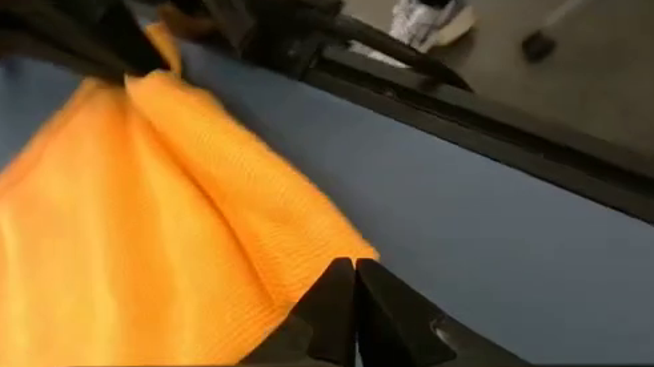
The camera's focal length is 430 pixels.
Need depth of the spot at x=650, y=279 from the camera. It's roughly 12.5 cm from the lens.
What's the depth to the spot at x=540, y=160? Looks like 14.3 cm.
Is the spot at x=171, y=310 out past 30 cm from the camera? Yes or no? No
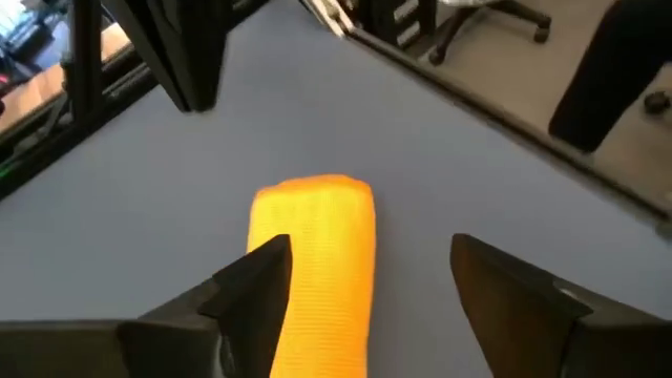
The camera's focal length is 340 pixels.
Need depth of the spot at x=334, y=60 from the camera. It's roughly 29.5 cm from the lens.
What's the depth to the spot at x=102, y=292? Looks like 23.6 cm.
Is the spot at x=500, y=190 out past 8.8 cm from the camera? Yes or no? Yes
